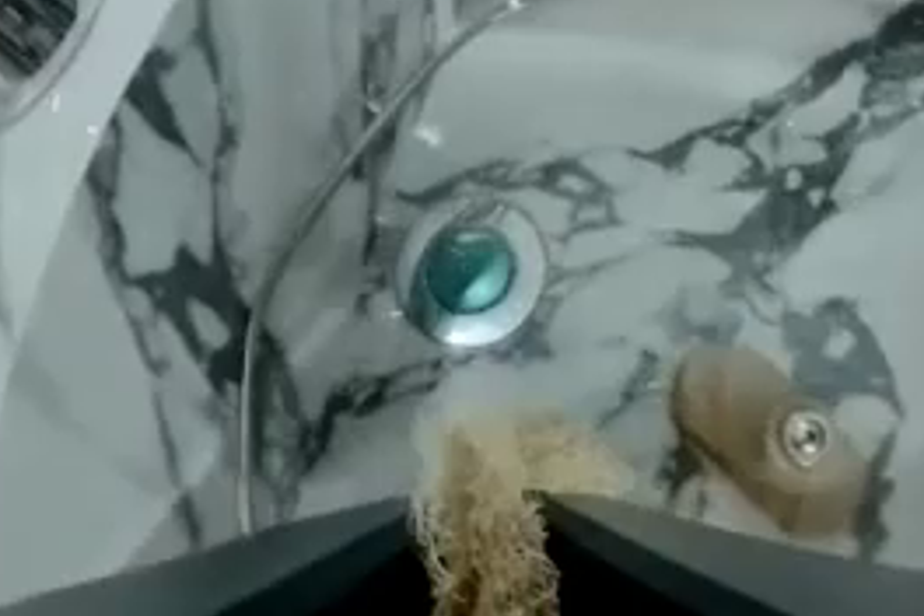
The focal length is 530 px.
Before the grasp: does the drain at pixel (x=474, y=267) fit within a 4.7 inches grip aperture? Yep.
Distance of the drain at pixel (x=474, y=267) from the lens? 8.0 inches.
